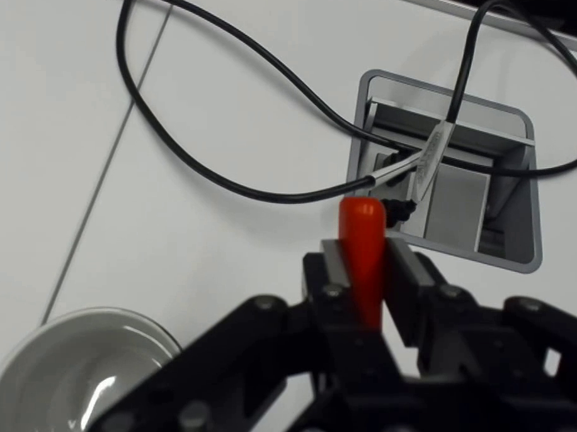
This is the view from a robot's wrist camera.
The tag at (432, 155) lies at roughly 12.5 in from the camera.
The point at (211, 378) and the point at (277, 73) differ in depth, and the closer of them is the point at (211, 378).
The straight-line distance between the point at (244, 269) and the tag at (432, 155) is 5.9 in.
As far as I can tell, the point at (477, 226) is 14.5 in from the camera.
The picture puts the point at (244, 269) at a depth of 12.5 in.
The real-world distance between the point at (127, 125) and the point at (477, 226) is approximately 11.1 in.
